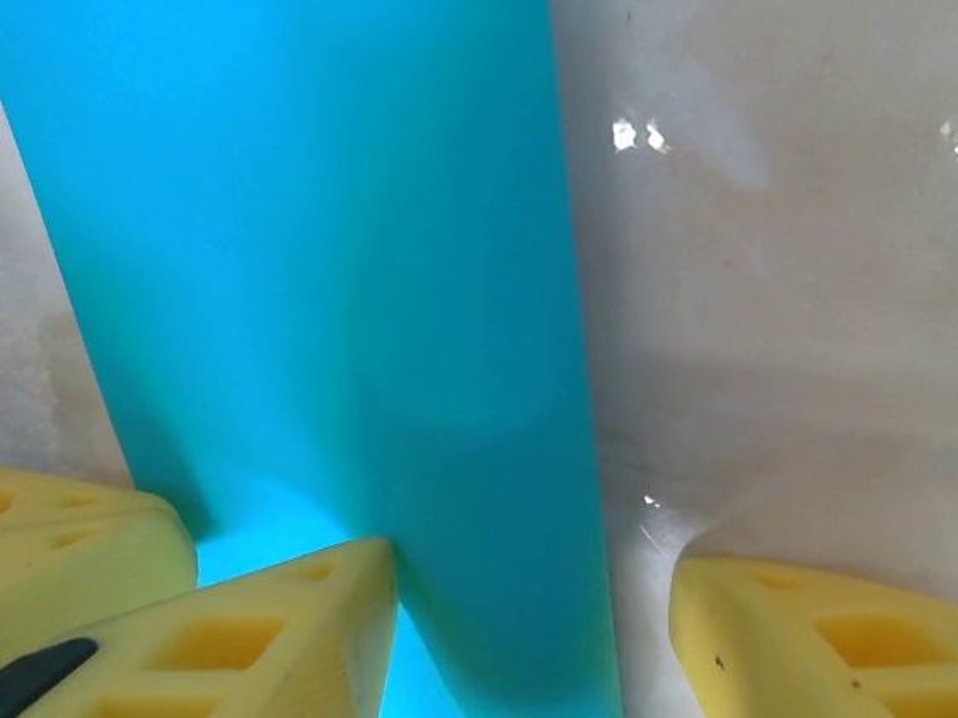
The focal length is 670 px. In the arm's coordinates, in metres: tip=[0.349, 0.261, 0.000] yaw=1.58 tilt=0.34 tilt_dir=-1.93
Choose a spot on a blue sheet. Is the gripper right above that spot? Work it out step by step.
Blue sheet: at (282, 104)
Going straight down, the gripper lands at: (550, 569)
Gap right in the picture ~ -0.028 m
Gap up in the picture ~ 0.062 m
Picture right, in the arm's axes = (cos(yaw), sin(yaw)) = (cos(1.58), sin(1.58)) = (-0.009, 1.000)
Picture up, in the arm's axes = (-sin(yaw), cos(yaw)) = (-1.000, -0.009)
Move = gap right * picture right + gap up * picture up = -0.028 * (-0.009, 1.000) + 0.062 * (-1.000, -0.009) = (-0.062, -0.029) m
Target = tip + move = (0.349, 0.261) + (-0.062, -0.029) = (0.287, 0.232) m
Distance to move = sqrt((-0.062)**2 + (-0.029)**2) = 0.068 m
Lined up (within 0.02 m)? 0.068 >= 0.02, so no
